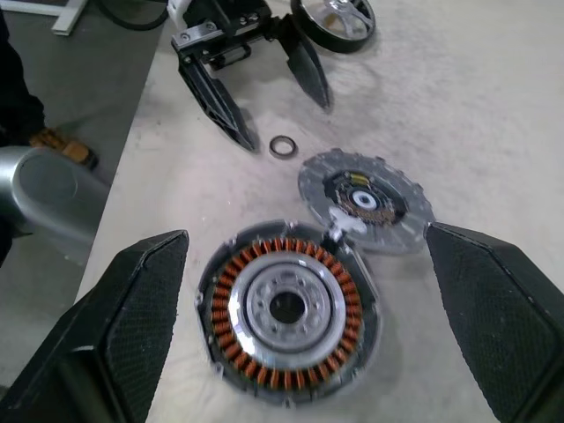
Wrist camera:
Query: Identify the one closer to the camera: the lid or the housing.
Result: The housing
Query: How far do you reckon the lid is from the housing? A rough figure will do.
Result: 9 cm
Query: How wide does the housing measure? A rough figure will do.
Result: 9 cm
